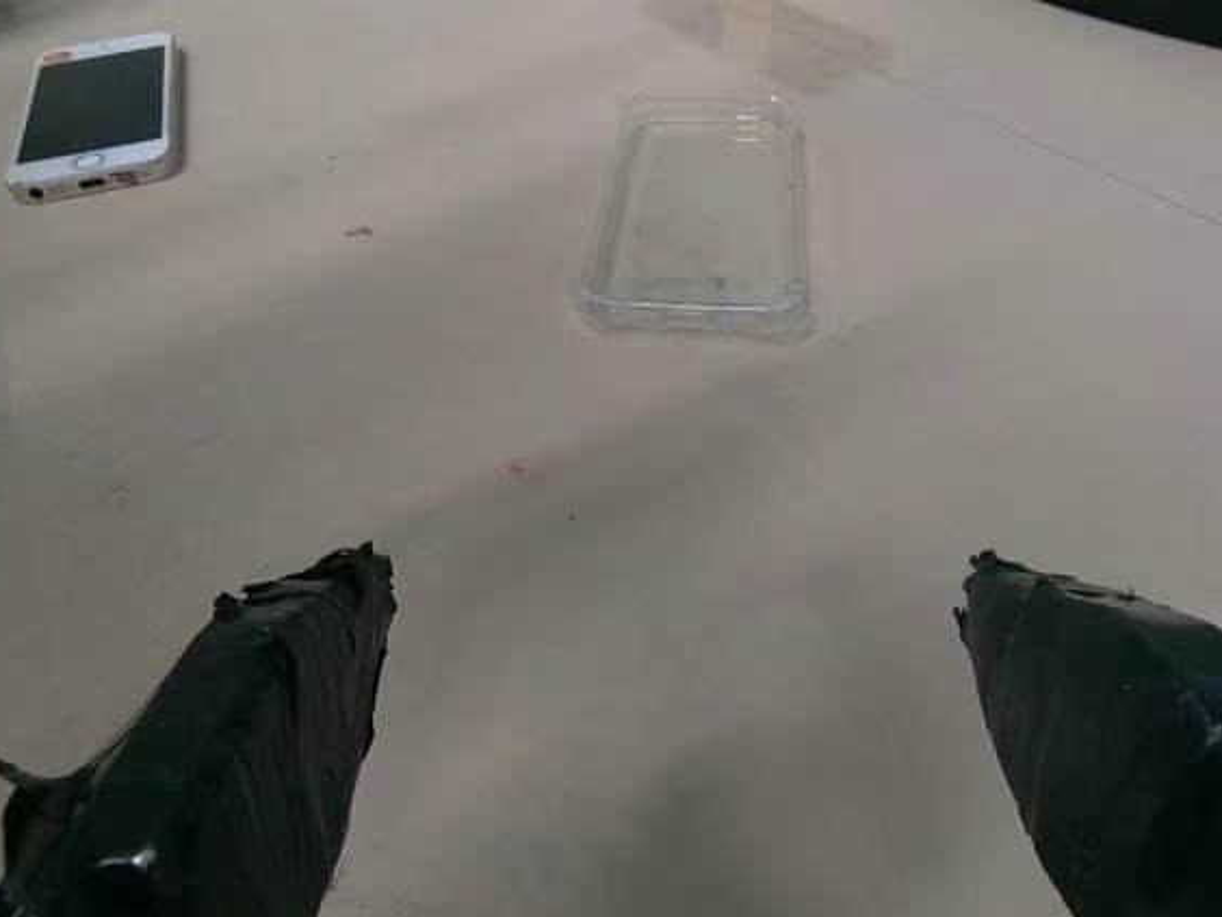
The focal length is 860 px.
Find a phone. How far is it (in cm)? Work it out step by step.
Pixel: (94, 113)
Edge pixels: (21, 130), (181, 105)
Size in the image = √((181 - 21)² + (130 - 105)²) = 162 px
Actual size ≈ 5.9 cm
Depth = focal length · actual size / size in the image = 860 · 5.9 / 162 = 31.3 cm
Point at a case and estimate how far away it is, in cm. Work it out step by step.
Pixel: (696, 211)
Edge pixels: (596, 220), (804, 220)
Size in the image = 804 - 596 = 208 px
Actual size ≈ 6.1 cm
Depth = focal length · actual size / size in the image = 860 · 6.1 / 208 = 25.2 cm
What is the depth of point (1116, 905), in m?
0.07
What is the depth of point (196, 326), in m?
0.24
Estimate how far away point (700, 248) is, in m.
0.24
